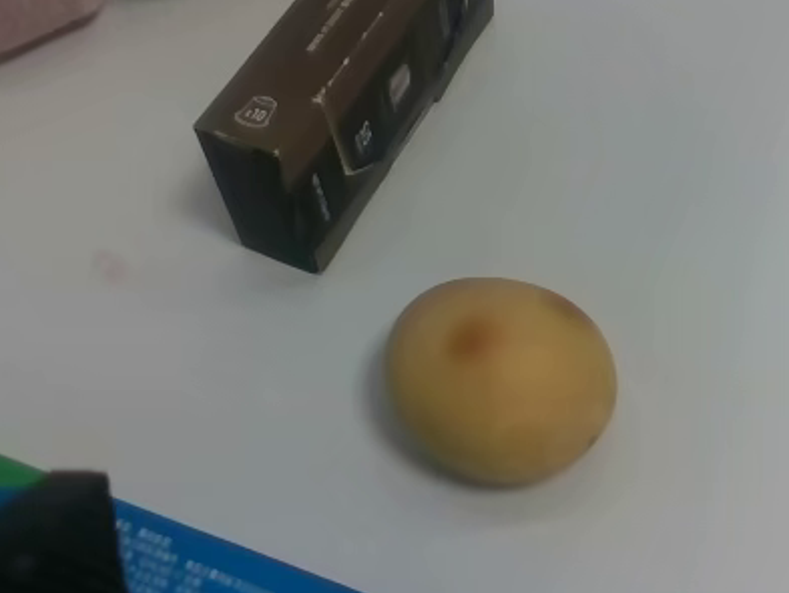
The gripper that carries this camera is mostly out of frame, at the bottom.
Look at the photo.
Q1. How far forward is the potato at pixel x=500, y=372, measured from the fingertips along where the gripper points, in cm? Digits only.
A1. 22.3

